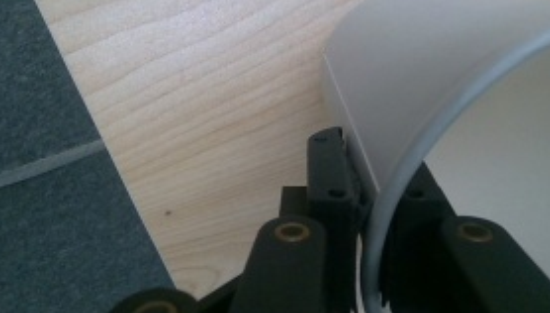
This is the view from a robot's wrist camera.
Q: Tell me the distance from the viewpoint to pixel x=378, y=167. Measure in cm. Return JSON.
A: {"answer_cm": 8.0}
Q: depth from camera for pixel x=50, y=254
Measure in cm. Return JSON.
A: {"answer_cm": 95.5}
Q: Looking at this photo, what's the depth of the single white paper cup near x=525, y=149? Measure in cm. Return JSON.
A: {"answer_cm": 15.4}
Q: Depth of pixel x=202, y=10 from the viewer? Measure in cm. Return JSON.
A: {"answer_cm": 18.1}
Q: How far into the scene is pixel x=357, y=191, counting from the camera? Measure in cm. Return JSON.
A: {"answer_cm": 8.5}
